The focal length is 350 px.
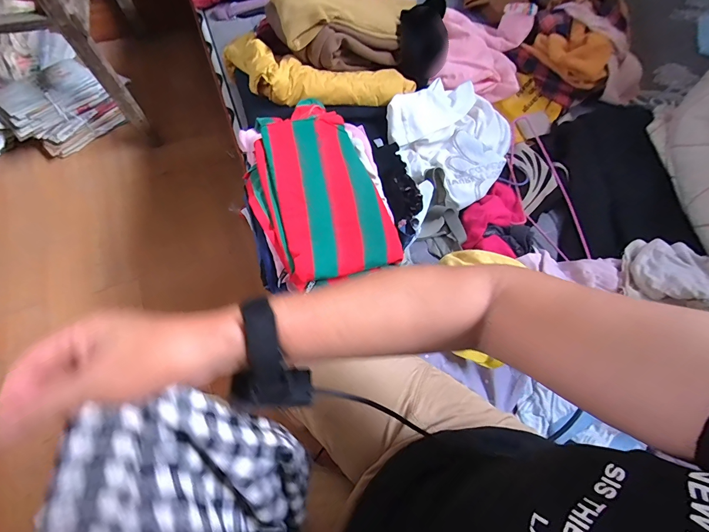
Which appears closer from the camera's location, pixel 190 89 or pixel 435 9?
pixel 435 9

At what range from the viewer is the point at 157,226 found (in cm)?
119.6

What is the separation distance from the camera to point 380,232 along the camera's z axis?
0.506m

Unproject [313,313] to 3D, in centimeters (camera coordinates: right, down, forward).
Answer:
(-3.1, 3.6, 26.2)

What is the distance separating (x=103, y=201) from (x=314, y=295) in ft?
4.318

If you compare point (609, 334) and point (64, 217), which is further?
point (64, 217)

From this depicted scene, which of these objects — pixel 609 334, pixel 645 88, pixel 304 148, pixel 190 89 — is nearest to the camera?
pixel 609 334

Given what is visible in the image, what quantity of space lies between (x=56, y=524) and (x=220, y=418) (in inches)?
4.18

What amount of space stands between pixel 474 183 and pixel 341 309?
0.543m

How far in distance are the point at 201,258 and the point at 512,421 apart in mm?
1035

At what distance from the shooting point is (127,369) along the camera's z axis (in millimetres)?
228

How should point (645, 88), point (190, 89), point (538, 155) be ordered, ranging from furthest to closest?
point (190, 89) > point (645, 88) > point (538, 155)

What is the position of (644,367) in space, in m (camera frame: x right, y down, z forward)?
(0.173, 0.061, 0.207)

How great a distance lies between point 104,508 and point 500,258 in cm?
56.4

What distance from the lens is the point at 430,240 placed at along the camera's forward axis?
2.309ft

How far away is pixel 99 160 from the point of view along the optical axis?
129.8 cm

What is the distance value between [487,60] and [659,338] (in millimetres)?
835

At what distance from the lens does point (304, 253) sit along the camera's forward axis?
0.497m

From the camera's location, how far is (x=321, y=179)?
0.535 m

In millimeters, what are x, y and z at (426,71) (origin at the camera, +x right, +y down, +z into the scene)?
(157, -425, 757)

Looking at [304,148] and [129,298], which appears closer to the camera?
[304,148]

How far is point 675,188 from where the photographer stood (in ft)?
2.328

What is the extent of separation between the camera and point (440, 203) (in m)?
0.690
